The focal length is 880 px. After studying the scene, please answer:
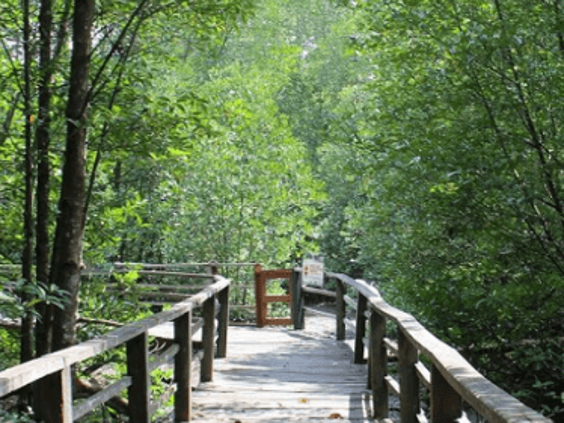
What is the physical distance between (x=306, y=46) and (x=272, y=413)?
31948 mm

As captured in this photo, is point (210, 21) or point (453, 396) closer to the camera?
point (453, 396)

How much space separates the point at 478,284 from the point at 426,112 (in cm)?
189

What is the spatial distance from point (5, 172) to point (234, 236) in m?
15.1

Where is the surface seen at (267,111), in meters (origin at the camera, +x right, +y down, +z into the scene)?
(-0.39, -2.71, 23.73)

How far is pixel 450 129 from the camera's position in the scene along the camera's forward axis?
26.1 ft

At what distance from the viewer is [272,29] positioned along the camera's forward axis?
32.3 m

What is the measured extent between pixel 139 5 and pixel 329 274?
773cm

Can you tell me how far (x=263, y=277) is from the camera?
17.4 m

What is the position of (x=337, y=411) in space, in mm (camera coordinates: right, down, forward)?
(471, 1703, 7612)

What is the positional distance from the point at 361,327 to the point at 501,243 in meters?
2.52

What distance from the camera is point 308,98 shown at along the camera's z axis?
35148mm

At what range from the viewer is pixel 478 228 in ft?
26.8

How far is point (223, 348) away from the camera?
11.1 metres

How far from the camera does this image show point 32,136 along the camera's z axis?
268 inches

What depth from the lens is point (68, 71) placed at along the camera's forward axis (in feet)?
22.5

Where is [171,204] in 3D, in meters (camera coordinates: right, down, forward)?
(-2.78, -0.17, 22.16)

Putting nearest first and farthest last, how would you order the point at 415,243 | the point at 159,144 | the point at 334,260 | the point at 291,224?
the point at 159,144 → the point at 415,243 → the point at 291,224 → the point at 334,260

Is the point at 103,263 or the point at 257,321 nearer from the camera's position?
the point at 103,263

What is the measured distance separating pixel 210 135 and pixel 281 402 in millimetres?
2499

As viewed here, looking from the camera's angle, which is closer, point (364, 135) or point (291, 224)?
point (364, 135)

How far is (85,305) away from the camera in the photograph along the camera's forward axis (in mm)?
8834

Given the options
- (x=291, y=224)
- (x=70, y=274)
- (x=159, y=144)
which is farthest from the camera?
(x=291, y=224)
